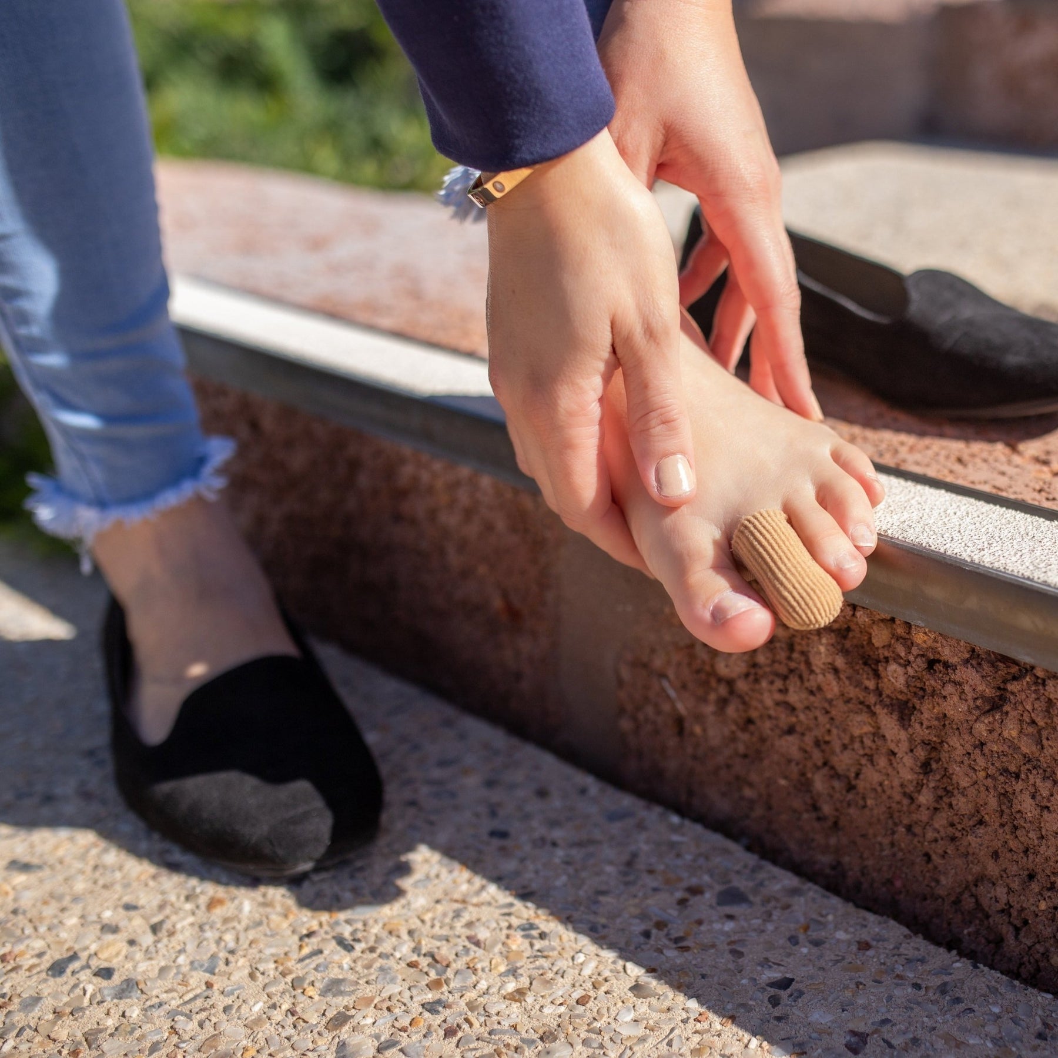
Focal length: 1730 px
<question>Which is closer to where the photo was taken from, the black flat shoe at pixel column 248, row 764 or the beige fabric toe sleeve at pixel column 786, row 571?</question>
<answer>beige fabric toe sleeve</answer>
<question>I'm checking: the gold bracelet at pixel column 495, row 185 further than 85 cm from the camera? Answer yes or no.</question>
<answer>no</answer>
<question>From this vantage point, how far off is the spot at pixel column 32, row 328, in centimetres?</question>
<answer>66.6</answer>
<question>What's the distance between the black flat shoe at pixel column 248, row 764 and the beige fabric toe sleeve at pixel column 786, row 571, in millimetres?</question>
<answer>234</answer>
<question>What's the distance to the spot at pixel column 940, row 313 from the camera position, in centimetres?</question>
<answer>68.2</answer>
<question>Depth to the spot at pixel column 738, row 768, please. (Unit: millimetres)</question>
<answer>668</answer>
